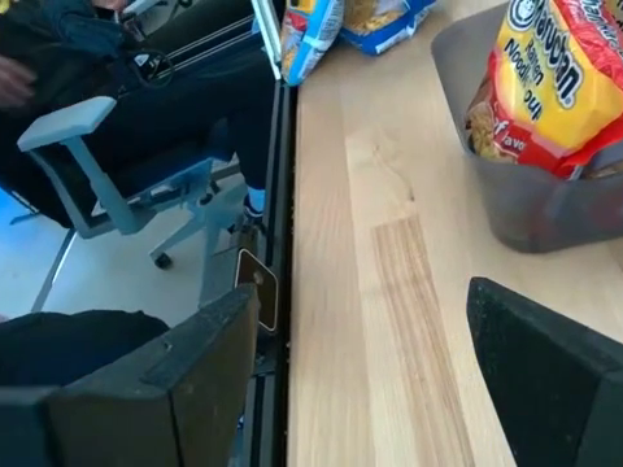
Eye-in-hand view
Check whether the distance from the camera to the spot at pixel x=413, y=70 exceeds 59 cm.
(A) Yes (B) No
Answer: (B) No
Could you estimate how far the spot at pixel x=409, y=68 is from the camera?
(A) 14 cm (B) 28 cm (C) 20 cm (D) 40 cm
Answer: (D) 40 cm
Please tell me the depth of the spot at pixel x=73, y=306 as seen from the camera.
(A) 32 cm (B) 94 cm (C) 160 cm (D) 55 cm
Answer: (C) 160 cm
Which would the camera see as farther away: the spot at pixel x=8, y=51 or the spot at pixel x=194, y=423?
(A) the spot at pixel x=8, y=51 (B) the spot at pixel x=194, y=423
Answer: (A) the spot at pixel x=8, y=51
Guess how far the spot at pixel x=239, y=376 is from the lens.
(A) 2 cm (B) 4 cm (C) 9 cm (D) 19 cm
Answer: (C) 9 cm
